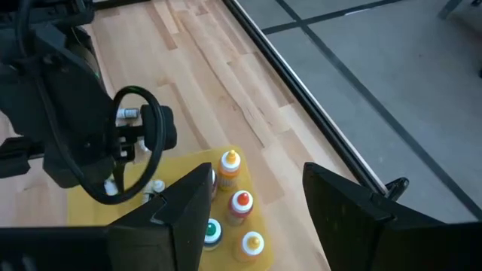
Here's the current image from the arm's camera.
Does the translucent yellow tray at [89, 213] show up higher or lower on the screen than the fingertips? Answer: lower
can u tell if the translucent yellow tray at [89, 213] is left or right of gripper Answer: left
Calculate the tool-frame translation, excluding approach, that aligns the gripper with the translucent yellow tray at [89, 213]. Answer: left by 0.247 m, down by 0.196 m
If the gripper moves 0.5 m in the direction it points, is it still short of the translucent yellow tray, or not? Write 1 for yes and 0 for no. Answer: 0
